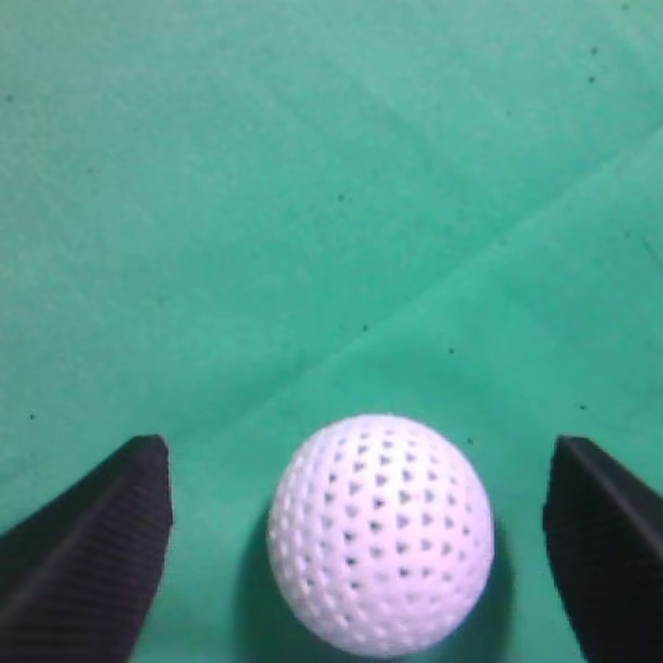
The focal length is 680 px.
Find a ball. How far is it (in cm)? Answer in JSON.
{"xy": [380, 535], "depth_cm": 10.5}
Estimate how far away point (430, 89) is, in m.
0.148
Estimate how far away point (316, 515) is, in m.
0.106
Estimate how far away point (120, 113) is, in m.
0.141
